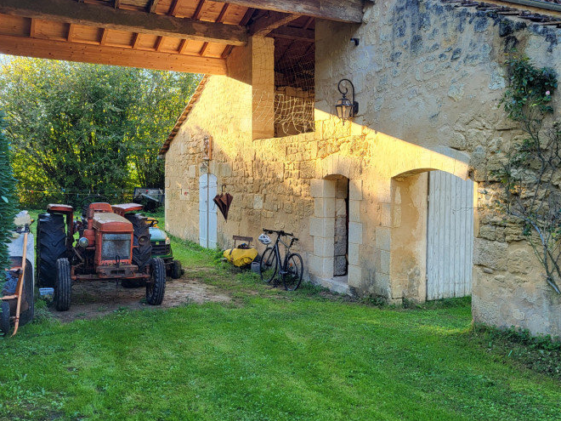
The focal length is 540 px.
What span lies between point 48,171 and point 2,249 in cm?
1683

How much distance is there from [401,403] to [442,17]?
3.96 m

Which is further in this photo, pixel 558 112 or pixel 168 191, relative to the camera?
pixel 168 191

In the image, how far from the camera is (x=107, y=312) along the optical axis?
251 inches

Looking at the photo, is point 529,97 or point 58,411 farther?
point 529,97

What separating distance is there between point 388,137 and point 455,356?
2.85 meters

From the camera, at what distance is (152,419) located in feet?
11.5

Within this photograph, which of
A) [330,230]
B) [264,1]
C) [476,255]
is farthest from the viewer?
[330,230]

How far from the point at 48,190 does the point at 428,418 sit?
17.5 meters

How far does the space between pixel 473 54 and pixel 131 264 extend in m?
4.42

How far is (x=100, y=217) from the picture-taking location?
7.17 metres

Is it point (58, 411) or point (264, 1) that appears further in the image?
point (264, 1)

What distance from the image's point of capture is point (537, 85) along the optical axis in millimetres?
4462

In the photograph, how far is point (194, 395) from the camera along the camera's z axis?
12.7 feet

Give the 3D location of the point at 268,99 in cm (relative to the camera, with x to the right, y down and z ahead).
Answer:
(-21, -195, 965)

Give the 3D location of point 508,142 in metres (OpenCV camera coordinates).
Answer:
(2.08, -0.62, 4.78)

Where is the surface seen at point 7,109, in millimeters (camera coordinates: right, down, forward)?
(-8552, -3186, 17966)

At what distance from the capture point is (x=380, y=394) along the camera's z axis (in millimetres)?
3845

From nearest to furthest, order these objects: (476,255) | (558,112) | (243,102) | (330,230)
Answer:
(558,112) < (476,255) < (330,230) < (243,102)

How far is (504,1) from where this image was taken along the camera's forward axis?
698cm

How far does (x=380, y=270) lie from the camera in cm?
681

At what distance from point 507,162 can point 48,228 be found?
5.40 meters

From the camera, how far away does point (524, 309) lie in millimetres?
4693
